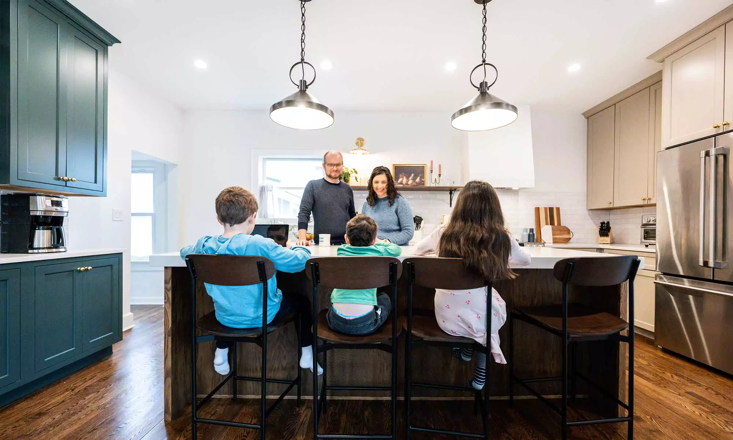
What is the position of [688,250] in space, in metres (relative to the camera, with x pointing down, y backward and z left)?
(0.23, -2.62, -2.48)

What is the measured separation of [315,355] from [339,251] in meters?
0.46

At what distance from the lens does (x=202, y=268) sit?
1.37 m

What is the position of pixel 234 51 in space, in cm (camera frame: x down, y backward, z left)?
(-149, -301, 117)

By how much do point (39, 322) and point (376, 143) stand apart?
363 centimetres

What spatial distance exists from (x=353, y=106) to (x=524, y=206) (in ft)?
8.59

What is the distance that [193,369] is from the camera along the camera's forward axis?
1.46m

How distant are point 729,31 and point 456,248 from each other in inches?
109

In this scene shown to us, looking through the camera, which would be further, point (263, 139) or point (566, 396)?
point (263, 139)

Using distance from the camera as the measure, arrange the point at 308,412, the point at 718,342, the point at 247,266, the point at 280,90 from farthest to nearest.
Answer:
the point at 280,90 > the point at 718,342 > the point at 308,412 > the point at 247,266

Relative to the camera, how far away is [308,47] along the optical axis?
115 inches

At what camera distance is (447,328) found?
147 centimetres

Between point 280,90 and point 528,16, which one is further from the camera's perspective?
point 280,90

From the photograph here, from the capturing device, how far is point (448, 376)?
6.27 ft

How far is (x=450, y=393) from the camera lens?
1953 millimetres

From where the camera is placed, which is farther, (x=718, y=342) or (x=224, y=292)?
(x=718, y=342)

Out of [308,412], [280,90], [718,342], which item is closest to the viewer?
[308,412]

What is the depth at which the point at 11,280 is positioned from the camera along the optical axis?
192cm

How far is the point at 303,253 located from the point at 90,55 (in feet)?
8.48

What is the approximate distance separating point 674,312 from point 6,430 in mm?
4370

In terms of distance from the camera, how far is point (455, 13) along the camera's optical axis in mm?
2422

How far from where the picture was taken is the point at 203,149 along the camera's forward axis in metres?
4.53

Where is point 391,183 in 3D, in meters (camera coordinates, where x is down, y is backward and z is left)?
(-0.29, -2.64, -0.19)
